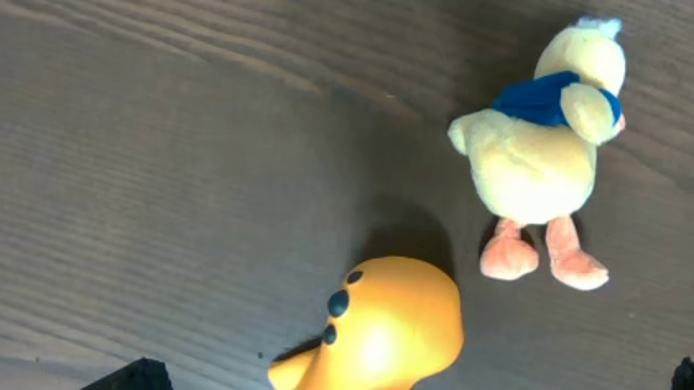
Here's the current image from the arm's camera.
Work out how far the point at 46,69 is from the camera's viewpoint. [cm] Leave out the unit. 34.1
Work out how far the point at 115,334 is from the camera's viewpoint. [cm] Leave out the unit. 31.2
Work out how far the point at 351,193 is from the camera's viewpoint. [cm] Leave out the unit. 31.7
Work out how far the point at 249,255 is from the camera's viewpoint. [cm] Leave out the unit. 31.5
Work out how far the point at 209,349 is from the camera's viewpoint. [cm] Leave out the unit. 30.7
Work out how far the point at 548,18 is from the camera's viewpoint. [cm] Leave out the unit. 32.9
